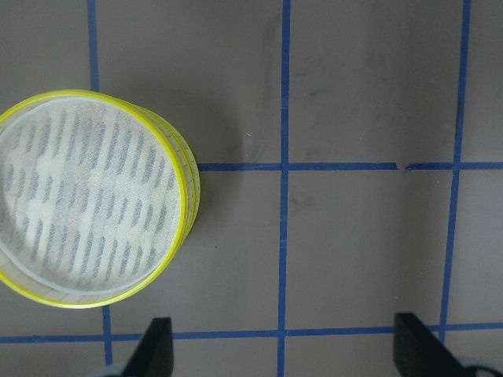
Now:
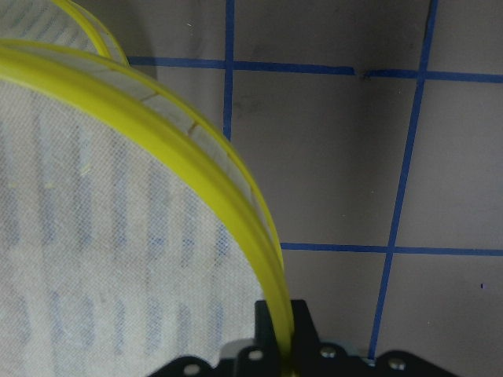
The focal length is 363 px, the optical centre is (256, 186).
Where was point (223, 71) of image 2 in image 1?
[279, 172]
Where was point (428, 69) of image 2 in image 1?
[462, 161]
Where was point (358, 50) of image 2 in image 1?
[399, 148]
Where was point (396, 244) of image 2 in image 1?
[447, 322]
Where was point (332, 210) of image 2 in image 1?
[385, 292]
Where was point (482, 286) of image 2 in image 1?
out of view
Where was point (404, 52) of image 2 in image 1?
[439, 147]
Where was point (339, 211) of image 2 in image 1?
[391, 294]
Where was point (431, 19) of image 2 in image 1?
[460, 118]
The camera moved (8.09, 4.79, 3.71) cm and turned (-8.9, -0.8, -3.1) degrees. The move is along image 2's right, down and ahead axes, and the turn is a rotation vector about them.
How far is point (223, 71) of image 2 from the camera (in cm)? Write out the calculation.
Same point in image 1: (279, 172)
Lens distortion: small
With the camera's turn undone = (279, 172) rotated by (8.9, 0.8, 3.1) degrees = (287, 116)
Parallax in x = 287 − 223 = 64 px
Pixels from centre = 287 − 256 = 31 px
Depth = (focal length × move right − pixels from centre × move ahead) / parallax = (363 × 8.09 − 31 × 3.71) / 64 = (2936.67 − 115.01) / 64 = 2821.66 / 64 = 44.1 cm
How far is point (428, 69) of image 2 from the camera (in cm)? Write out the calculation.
Same point in image 1: (462, 161)
Lens distortion: small
With the camera's turn undone = (462, 161) rotated by (8.9, 0.8, 3.1) degrees = (476, 115)
Parallax in x = 476 − 428 = 48 px
Pixels from centre = 476 − 256 = 220 px
Depth = (focal length × move right − pixels from centre × move ahead) / parallax = (363 × 8.09 − 220 × 3.71) / 48 = (2936.67 − 816.2) / 48 = 2120.47 / 48 = 44.2 cm
